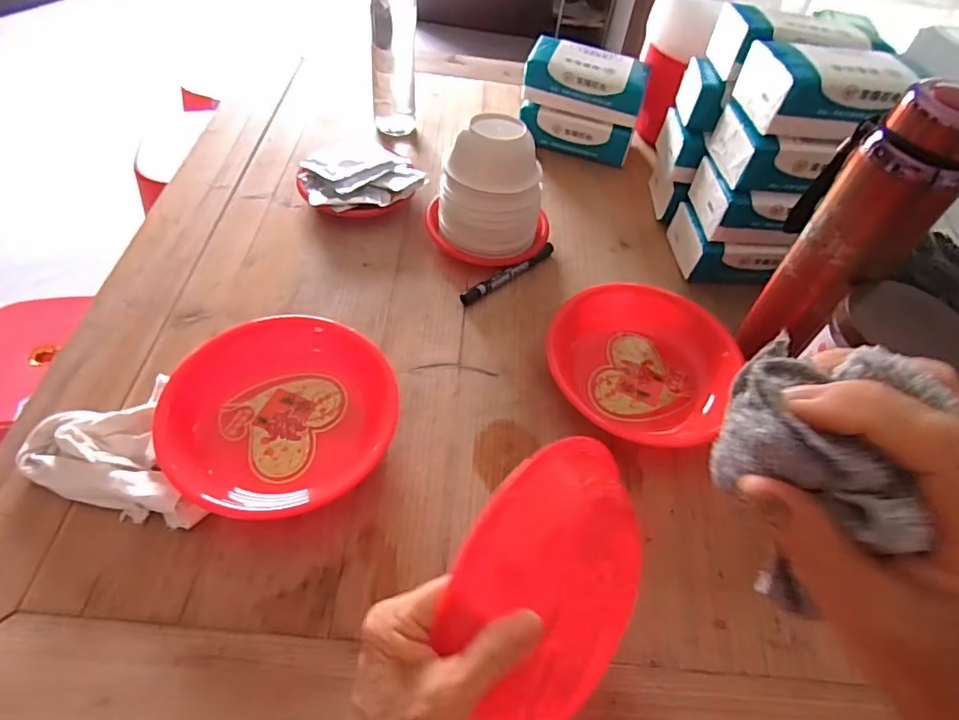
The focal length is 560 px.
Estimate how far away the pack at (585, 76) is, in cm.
74.4
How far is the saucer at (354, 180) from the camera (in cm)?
68.4
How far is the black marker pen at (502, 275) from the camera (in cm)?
63.1
